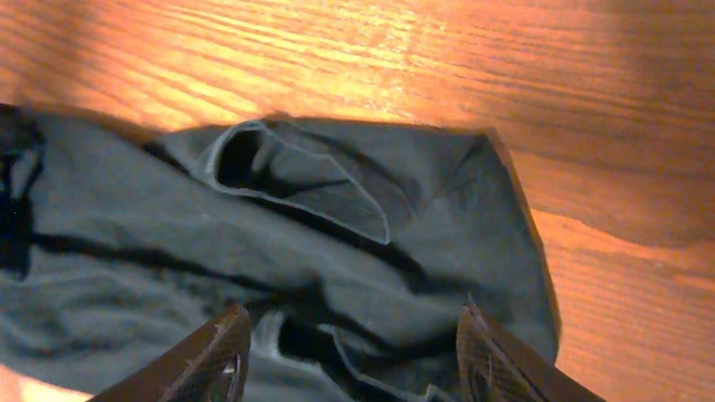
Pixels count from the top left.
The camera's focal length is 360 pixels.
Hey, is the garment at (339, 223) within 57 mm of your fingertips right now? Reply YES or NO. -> NO
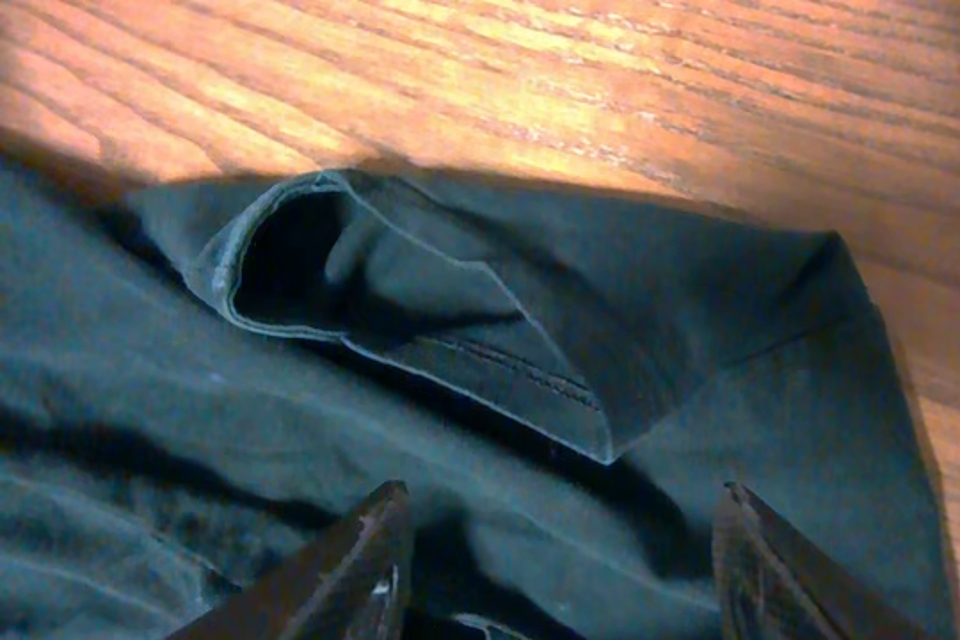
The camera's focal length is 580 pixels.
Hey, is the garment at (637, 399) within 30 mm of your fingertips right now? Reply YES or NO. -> NO
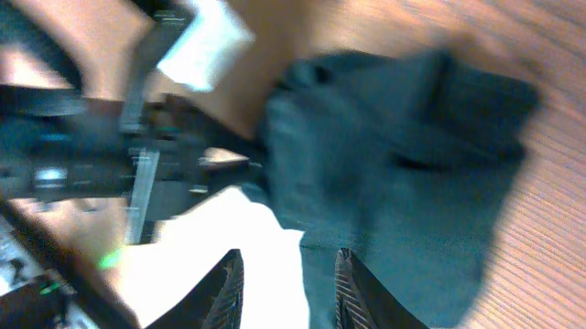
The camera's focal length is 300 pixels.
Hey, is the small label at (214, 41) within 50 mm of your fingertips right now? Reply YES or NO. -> NO
